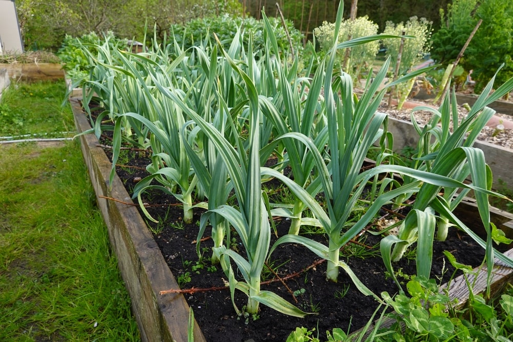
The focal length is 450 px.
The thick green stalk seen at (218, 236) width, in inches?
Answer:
1.8 inches
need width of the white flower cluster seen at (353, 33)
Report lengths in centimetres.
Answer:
62.1 centimetres
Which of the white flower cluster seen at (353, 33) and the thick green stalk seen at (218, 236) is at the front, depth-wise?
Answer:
the thick green stalk
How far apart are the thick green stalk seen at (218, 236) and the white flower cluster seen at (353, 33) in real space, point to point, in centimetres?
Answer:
304.5 centimetres
